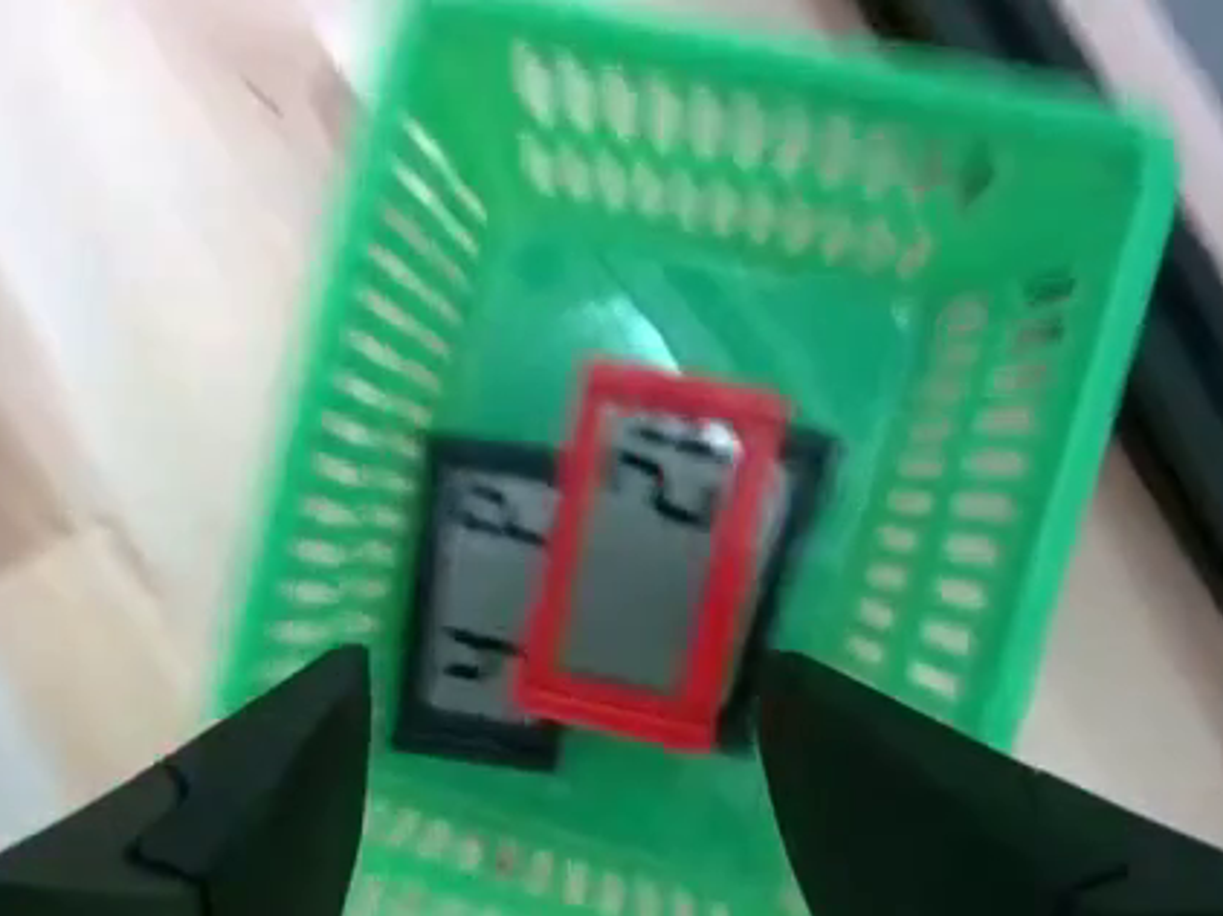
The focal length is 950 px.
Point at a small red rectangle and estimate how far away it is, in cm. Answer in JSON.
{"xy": [668, 720], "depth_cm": 16.1}
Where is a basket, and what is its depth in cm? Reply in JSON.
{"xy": [856, 230], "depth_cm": 16.7}
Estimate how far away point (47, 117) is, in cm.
21.1
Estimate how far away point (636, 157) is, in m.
0.166
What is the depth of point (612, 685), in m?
0.163
